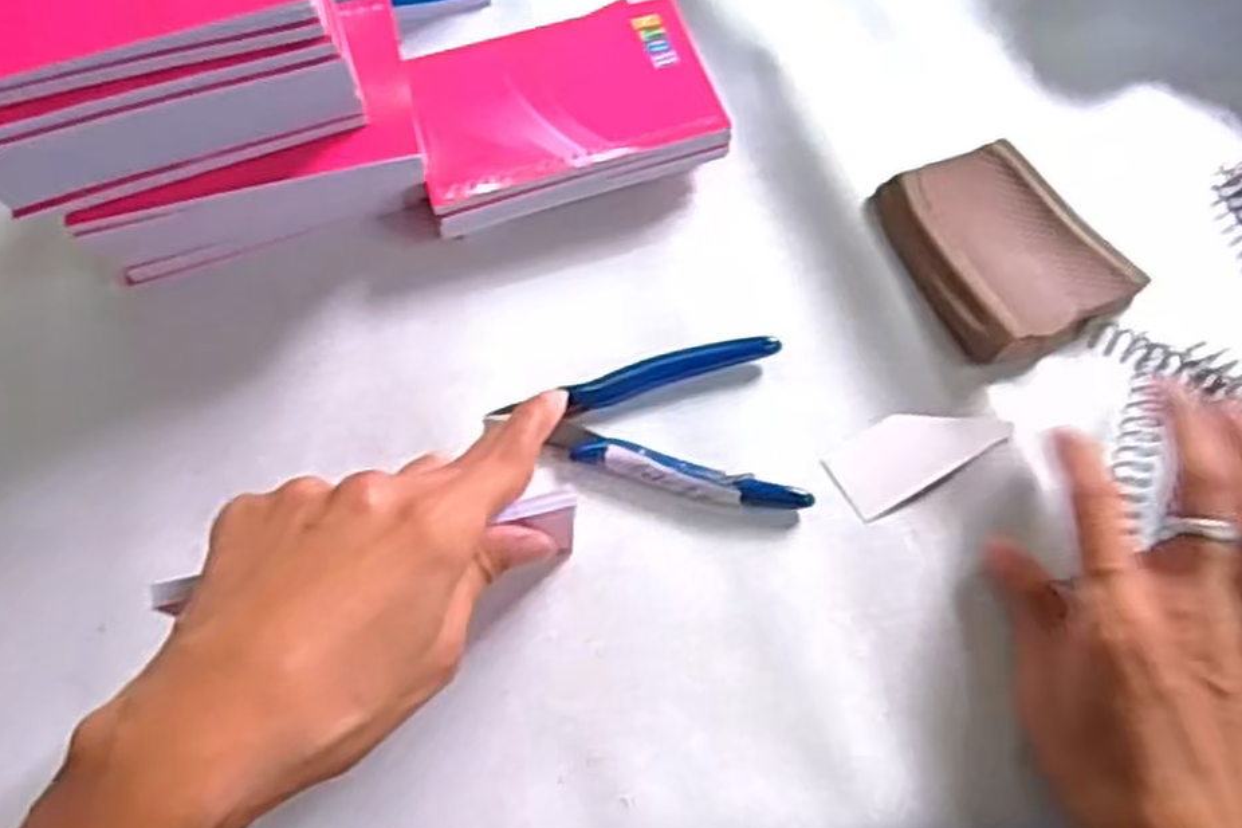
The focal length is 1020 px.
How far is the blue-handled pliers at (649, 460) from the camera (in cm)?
40.7
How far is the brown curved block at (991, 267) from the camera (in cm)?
42.3
